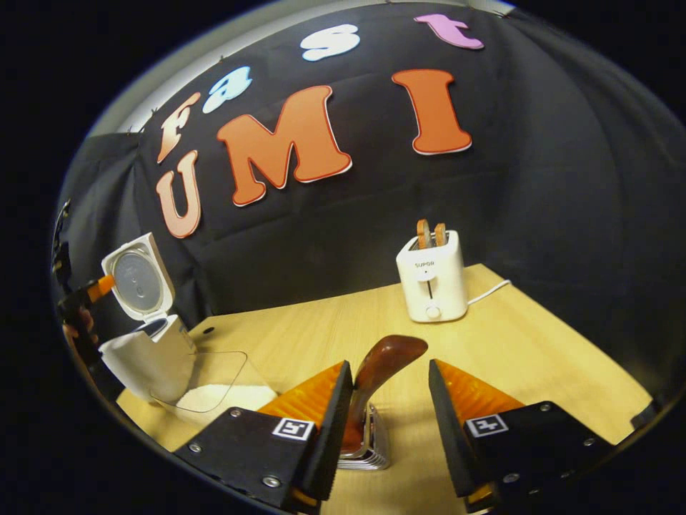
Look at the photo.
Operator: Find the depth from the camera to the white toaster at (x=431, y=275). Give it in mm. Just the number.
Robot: 368
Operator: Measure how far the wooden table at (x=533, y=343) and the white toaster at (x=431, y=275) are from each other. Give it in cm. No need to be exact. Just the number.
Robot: 22
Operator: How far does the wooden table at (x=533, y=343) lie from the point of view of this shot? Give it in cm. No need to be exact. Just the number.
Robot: 24
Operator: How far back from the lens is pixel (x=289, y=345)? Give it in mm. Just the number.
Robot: 490
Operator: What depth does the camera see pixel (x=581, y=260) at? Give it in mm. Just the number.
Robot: 338
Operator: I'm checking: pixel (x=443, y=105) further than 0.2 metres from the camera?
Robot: yep
